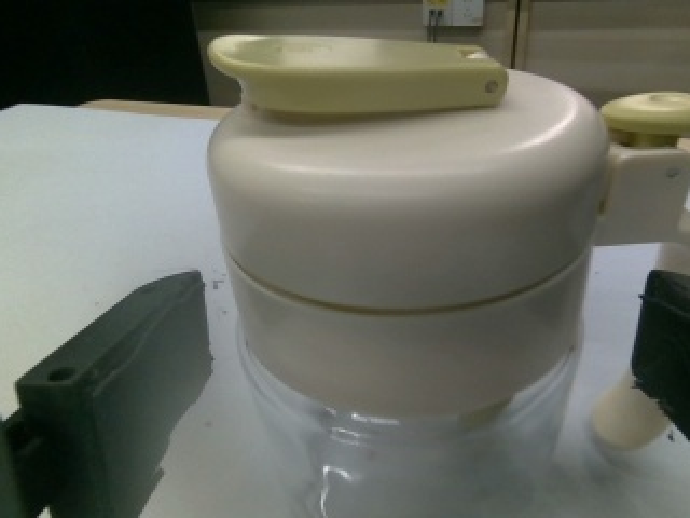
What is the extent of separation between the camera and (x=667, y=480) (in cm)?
13.3

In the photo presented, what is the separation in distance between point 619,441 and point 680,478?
19 millimetres

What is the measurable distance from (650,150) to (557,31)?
4.628 feet

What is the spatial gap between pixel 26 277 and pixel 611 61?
1.449 m

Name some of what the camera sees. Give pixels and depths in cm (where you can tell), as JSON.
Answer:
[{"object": "cream curved handle", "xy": [678, 268]}, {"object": "round yellow button", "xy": [663, 115], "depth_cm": 8.4}, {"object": "white table", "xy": [42, 195], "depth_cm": 36.0}, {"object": "cream plastic lid", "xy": [408, 249]}]

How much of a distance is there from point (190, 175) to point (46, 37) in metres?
0.816

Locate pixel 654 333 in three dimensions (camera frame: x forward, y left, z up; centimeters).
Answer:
(7.7, -5.3, -1.3)

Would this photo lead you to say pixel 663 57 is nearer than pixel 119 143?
No

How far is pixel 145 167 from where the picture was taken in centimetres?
38.8

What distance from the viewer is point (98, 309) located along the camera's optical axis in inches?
9.29

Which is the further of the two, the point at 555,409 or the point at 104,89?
the point at 104,89

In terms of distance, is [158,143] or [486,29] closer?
[158,143]

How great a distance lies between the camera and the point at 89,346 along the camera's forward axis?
0.206 ft

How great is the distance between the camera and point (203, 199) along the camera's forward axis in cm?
32.8

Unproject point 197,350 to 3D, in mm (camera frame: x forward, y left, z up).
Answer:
(83, 25, -16)

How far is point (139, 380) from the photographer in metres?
0.066

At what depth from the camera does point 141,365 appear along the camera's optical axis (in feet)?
0.216

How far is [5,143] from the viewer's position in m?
0.475
